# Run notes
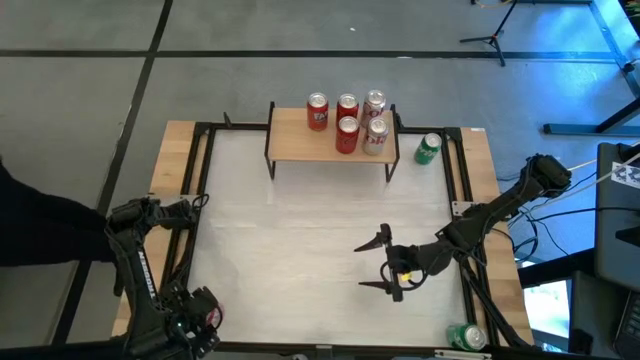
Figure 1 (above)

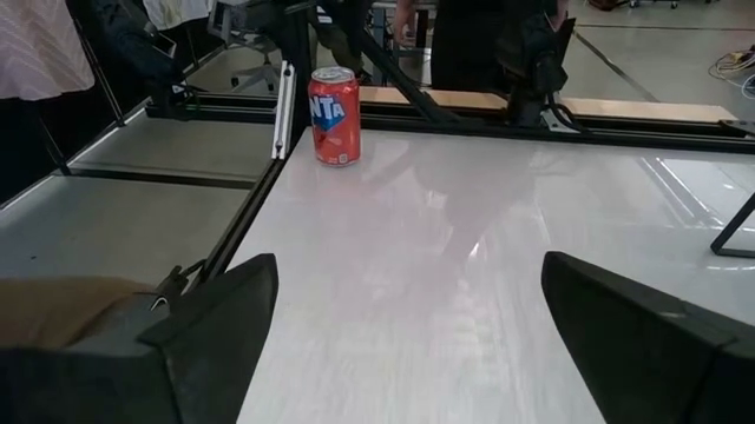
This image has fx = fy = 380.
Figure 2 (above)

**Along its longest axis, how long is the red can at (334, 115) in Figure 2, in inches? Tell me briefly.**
close to 5.1in

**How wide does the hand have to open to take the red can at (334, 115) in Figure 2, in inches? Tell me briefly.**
About 2.5in.

